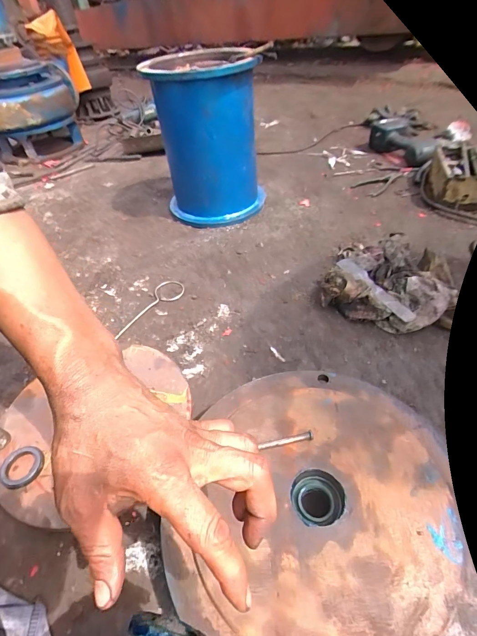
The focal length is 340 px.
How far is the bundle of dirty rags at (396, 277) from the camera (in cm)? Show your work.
Endpoints: (320, 291), (458, 291)
Physical size ≈ 23.9 cm
Apparent size = 458 − 320 = 138 px
Distance from the camera = focal length × physical size / apparent size = 340 × 23.9 / 138 = 58.9 cm
